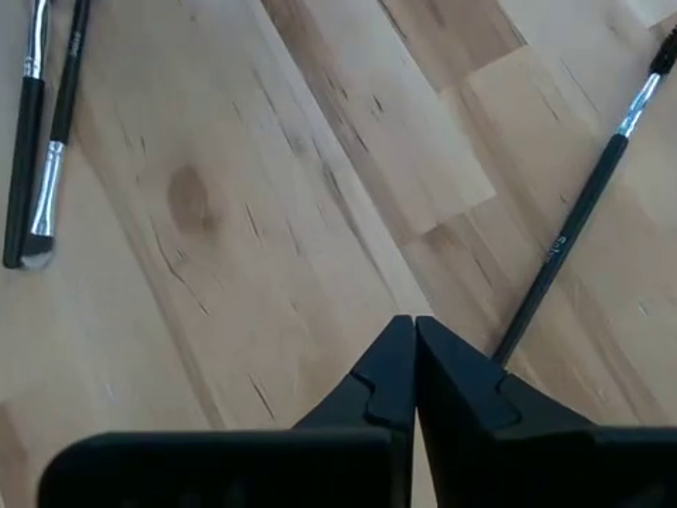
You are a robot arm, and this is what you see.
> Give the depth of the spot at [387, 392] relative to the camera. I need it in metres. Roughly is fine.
0.07
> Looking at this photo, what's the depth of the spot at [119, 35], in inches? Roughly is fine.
8
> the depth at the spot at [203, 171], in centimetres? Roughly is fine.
19
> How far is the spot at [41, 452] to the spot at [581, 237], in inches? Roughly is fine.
9
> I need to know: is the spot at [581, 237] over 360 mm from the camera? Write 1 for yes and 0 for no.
0
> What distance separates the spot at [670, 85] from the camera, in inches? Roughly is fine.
7
